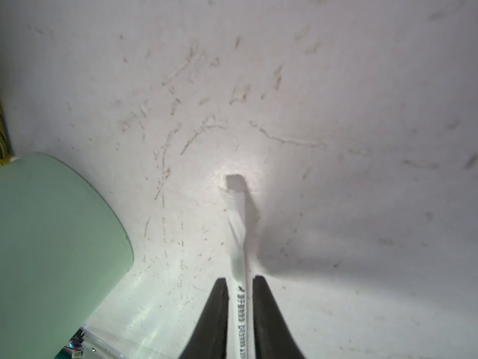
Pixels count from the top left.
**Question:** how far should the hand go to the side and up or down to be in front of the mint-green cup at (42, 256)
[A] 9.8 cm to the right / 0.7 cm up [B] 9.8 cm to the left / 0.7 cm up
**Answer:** [B]

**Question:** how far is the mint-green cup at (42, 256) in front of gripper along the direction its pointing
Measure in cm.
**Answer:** 1.0 cm

